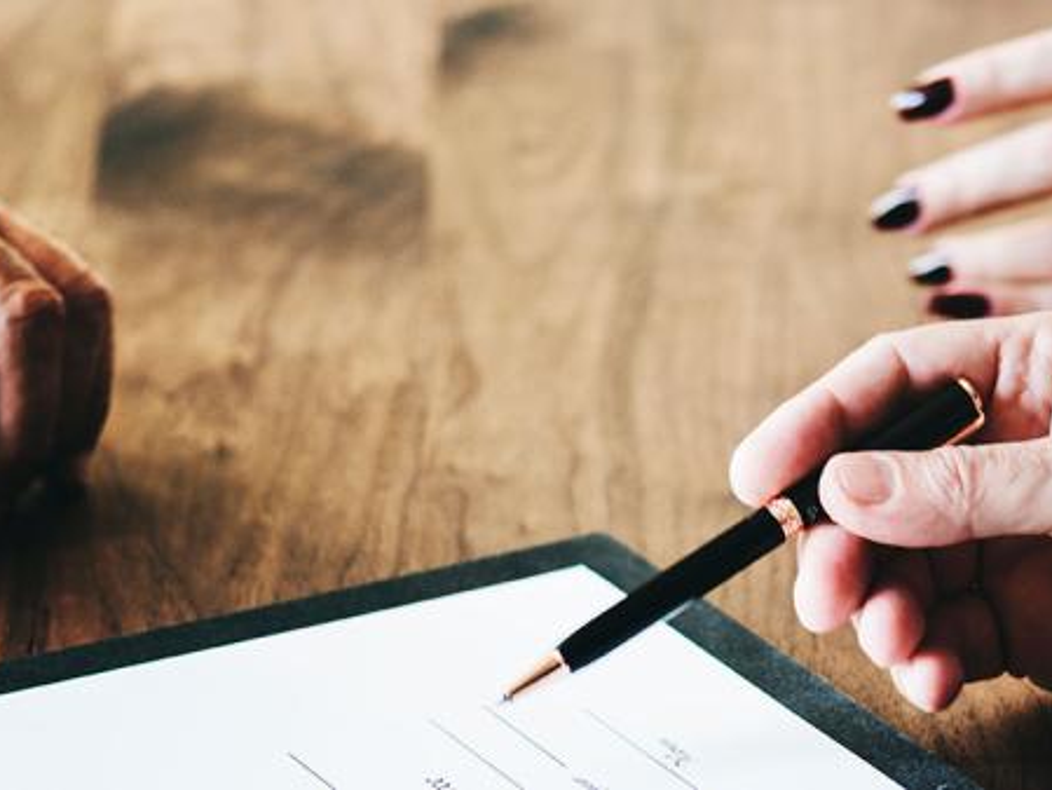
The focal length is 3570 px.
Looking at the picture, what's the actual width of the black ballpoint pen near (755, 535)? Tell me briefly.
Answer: I'd estimate 1.0 centimetres.
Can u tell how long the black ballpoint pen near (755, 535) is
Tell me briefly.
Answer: It comes to about 13.0 centimetres.
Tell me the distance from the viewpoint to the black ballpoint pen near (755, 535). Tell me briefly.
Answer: About 83.9 centimetres from the camera.
